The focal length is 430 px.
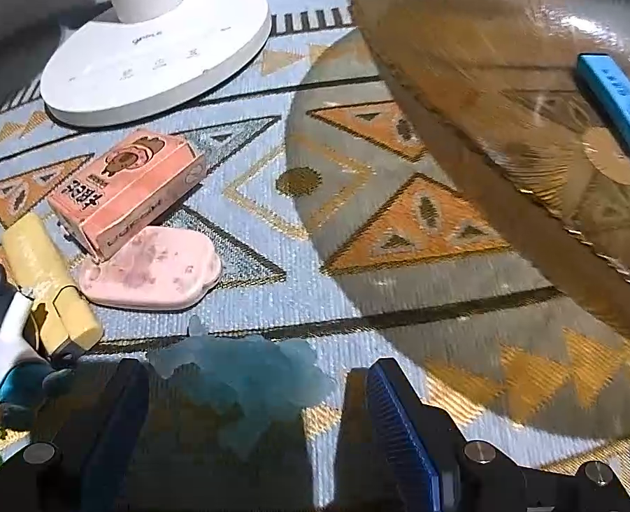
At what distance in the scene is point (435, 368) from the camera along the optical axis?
0.429 ft

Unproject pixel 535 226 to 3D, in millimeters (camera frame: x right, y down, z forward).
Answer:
(45, -6, 80)

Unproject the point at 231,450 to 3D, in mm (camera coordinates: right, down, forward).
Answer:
(-24, 60, 121)

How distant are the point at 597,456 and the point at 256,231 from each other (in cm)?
14.9

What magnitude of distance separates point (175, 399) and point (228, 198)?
83 mm

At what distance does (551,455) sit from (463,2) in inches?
8.24

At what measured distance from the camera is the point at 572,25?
8.19 inches

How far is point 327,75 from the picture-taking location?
8.34 inches

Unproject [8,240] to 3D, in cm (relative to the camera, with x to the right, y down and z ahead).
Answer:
(-13.9, -0.7, 16.1)

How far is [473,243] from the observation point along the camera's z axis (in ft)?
0.504

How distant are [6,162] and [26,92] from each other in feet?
0.262

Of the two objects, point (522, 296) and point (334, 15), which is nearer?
point (522, 296)

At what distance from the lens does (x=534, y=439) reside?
115 millimetres

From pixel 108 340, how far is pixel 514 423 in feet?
0.469

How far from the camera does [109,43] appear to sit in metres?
0.232

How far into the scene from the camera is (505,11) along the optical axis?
20.1 centimetres

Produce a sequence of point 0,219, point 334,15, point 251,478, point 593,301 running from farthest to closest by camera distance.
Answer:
point 334,15 → point 0,219 → point 251,478 → point 593,301

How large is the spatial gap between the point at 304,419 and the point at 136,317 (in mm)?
72

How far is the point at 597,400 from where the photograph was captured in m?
0.118

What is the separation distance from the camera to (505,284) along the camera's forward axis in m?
0.143

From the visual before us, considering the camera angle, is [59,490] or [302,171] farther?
[302,171]

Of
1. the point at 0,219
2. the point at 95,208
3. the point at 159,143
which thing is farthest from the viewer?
the point at 0,219

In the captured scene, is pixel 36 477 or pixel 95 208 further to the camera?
pixel 95 208
